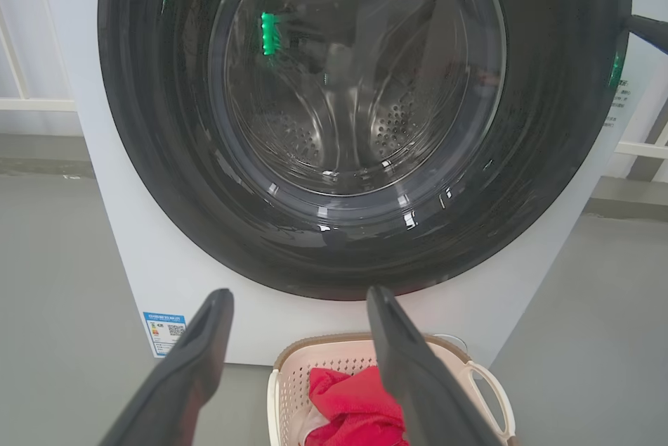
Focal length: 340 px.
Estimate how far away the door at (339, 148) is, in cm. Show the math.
Real span ≈ 45.1 cm
Edges: (125, 148), (590, 148)
Apparent span = 590 - 125 = 465 px
Depth = focal length × real span / apparent span = 340 × 45.1 / 465 = 33.0 cm
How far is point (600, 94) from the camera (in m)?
0.28
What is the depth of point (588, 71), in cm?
27.9
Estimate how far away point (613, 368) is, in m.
0.63
